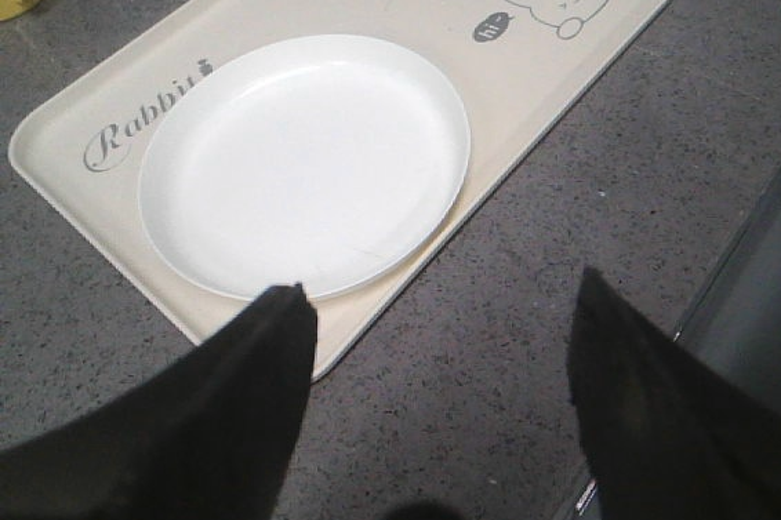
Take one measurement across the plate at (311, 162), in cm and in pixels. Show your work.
Actual span ≈ 18.1 cm
Edge pixels: (142, 166), (467, 166)
Span in the image = 467 - 142 = 325 px
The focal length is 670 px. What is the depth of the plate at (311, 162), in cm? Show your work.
Depth = focal length × actual span / span in the image = 670 × 18.1 / 325 = 37.3 cm
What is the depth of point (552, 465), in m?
0.288
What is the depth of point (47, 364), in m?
0.338
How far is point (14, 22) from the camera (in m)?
0.503
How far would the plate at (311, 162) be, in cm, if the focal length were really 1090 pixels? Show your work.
Depth = focal length × actual span / span in the image = 1090 × 18.1 / 325 = 60.7 cm
